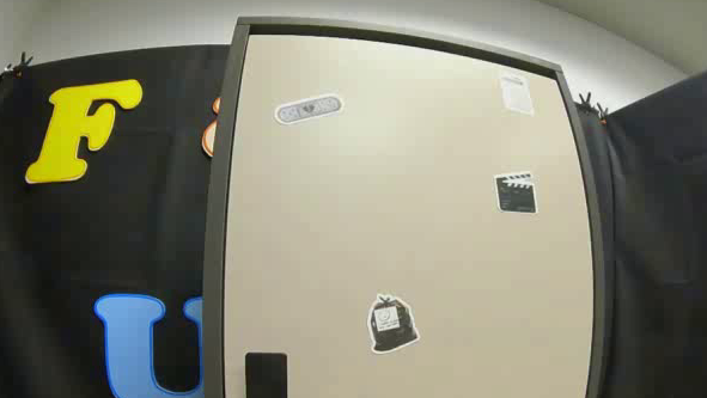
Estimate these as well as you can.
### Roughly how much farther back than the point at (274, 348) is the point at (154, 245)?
46.3 cm

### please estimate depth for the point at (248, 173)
30.5 cm

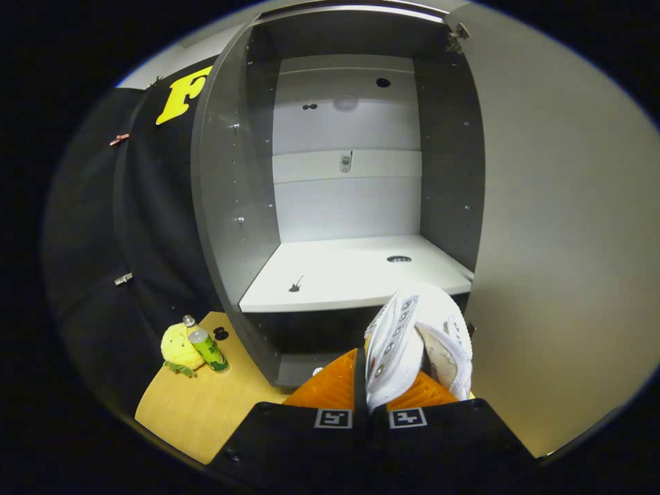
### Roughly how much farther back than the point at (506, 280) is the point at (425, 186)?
23.4 cm

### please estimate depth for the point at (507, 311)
19.5 cm

